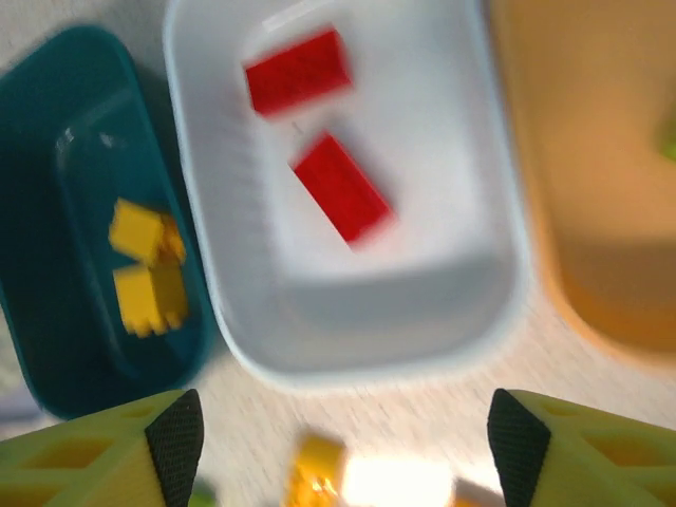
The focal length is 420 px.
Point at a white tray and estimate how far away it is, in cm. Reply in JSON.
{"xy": [315, 312], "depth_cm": 27.6}
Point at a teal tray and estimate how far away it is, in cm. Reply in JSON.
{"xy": [80, 145], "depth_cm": 33.9}
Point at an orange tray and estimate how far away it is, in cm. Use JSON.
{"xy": [587, 66], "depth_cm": 21.7}
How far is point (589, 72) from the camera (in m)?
0.217
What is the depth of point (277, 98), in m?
0.257
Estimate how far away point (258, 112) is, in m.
0.264
